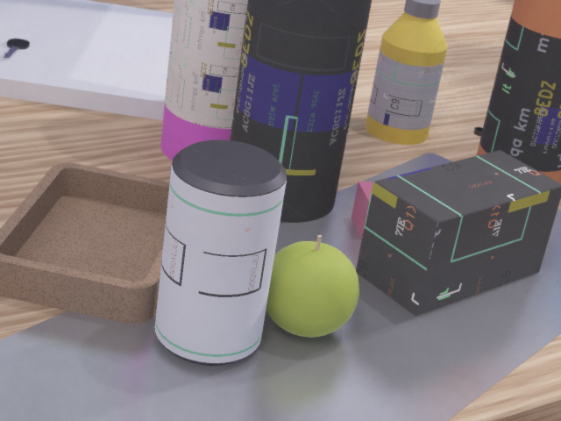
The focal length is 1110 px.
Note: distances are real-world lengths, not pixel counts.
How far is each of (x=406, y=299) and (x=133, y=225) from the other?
0.201 meters

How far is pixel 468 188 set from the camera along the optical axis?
0.761m

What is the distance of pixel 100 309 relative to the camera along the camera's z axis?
0.691 meters

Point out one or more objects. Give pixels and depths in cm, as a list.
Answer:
- box [457,230]: 72.9 cm
- bottle [408,75]: 96.5 cm

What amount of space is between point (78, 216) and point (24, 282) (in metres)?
0.112

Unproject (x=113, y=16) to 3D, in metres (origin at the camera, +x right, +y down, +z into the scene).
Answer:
(-0.171, -0.199, 1.137)

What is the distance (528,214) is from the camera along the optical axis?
0.775 meters

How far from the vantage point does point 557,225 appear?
895mm

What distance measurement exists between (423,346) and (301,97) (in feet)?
0.649

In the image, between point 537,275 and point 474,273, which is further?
point 537,275

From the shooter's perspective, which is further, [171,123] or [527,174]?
[171,123]

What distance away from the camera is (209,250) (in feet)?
2.047

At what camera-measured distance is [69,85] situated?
96.5cm

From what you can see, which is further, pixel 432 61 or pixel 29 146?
pixel 432 61

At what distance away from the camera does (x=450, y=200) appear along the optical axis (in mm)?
741

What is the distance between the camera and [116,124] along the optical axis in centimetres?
94.8

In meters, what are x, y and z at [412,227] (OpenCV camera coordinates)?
(0.087, 0.011, 0.730)

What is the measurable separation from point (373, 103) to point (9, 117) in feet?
1.044
